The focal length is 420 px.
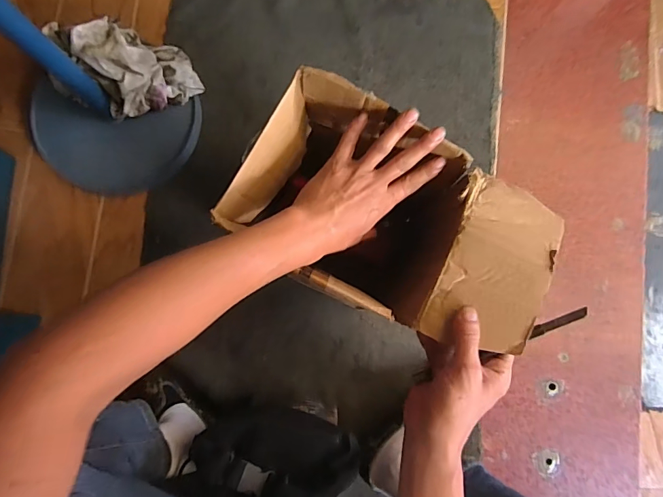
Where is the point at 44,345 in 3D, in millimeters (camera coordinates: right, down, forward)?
(-167, 56, 243)

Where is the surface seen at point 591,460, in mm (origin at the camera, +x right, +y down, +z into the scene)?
(489, 399, 785)

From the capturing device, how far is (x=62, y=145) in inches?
30.32

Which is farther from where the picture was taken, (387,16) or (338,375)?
(387,16)

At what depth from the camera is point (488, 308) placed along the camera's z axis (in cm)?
42.1

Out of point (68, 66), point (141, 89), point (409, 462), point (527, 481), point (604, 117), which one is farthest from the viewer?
point (604, 117)

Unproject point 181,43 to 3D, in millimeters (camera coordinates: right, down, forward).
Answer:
(-295, -404, 823)

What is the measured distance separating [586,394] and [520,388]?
131mm

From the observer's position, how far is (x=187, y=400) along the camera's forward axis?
0.704m

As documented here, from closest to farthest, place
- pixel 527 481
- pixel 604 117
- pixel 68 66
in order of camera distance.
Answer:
1. pixel 68 66
2. pixel 527 481
3. pixel 604 117

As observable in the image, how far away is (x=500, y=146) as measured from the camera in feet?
2.766

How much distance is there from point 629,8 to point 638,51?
0.347ft

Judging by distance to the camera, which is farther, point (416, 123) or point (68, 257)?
point (68, 257)

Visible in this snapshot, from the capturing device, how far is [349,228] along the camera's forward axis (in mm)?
433

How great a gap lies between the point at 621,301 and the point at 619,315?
27 millimetres

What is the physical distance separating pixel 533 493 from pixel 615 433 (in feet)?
0.639

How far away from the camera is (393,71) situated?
0.852 m

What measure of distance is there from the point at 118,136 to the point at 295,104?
46.9 centimetres

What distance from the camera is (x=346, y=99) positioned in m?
0.460

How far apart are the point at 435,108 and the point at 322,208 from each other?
0.536 m

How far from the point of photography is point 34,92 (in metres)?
0.761

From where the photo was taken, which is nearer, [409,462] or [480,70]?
[409,462]

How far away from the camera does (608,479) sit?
78.3cm
